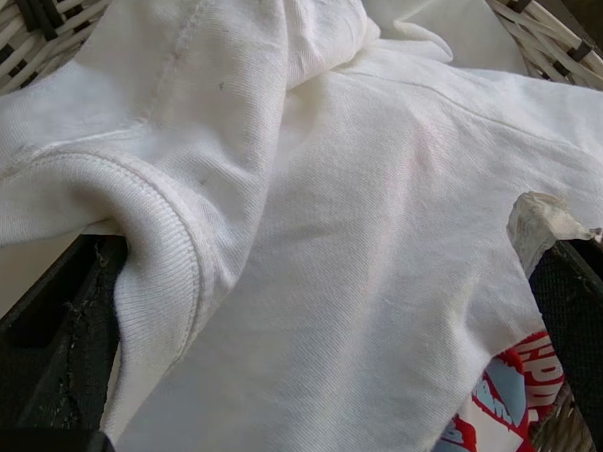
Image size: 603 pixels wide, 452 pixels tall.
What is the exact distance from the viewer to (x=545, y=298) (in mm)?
99

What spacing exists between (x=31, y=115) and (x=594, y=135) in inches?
7.91

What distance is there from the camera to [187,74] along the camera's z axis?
144 millimetres

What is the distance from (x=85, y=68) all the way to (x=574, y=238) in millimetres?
154

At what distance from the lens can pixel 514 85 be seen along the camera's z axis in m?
0.202

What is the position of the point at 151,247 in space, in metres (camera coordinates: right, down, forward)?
(-0.033, 0.005, 0.103)

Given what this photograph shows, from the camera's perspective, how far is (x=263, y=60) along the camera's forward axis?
0.458ft

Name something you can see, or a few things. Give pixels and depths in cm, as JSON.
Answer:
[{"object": "crumpled white cotton T-shirt", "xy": [335, 199], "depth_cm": 14.8}]

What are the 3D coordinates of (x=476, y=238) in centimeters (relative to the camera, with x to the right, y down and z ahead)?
(5.8, 0.4, 15.8)

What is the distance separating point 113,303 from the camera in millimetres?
93

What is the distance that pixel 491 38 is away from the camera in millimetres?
249

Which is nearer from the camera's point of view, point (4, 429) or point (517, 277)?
point (4, 429)

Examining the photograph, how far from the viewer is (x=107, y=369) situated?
0.091 m

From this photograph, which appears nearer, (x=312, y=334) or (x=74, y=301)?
(x=74, y=301)

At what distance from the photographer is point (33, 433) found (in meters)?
0.061

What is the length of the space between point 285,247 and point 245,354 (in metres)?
0.034

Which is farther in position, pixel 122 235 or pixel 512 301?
pixel 512 301

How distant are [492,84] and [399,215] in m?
0.085
